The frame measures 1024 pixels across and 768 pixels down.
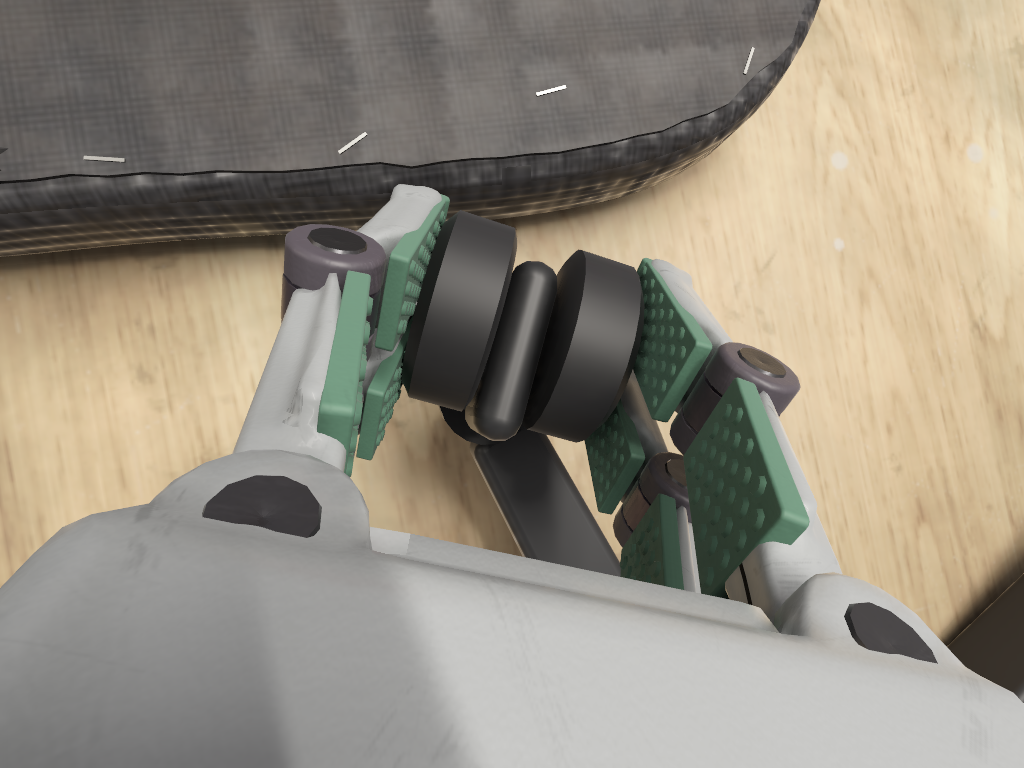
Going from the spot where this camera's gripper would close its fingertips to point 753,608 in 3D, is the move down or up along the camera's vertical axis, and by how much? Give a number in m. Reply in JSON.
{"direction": "down", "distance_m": 0.033}

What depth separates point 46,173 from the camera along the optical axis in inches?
5.89

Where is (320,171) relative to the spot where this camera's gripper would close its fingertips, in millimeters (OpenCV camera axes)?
(-64, -58, 35)

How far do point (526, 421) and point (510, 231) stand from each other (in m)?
0.048

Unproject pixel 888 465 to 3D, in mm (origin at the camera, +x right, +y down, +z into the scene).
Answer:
(193, 42, 257)

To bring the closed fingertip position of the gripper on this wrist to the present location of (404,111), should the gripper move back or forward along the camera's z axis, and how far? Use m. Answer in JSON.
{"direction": "forward", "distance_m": 0.038}

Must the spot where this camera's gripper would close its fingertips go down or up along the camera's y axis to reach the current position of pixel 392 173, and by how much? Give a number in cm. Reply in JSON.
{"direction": "up", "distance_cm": 5.9}

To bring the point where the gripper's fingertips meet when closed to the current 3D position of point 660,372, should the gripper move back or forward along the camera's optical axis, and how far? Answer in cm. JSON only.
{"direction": "back", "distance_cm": 2.2}

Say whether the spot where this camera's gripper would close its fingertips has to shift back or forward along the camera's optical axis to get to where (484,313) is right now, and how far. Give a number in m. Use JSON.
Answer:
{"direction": "back", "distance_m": 0.020}

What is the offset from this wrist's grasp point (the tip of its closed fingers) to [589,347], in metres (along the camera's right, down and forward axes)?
(0.015, 0.003, -0.016)

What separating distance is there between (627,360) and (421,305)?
0.156ft

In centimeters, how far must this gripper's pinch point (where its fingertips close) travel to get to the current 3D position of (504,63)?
10.9

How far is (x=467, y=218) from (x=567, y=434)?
5.8 centimetres

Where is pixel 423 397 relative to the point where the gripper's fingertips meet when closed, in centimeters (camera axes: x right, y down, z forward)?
(-2.4, 1.4, -0.4)

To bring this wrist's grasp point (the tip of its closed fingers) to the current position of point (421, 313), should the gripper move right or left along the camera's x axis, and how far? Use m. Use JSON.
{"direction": "left", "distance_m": 0.022}

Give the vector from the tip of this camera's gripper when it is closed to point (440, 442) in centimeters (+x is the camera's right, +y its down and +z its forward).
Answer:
(-3.4, 3.7, 9.4)

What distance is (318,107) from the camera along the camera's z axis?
0.534ft

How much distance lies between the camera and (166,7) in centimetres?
15.7

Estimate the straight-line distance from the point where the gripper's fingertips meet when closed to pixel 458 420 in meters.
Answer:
0.048

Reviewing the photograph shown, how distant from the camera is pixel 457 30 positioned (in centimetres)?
17.1
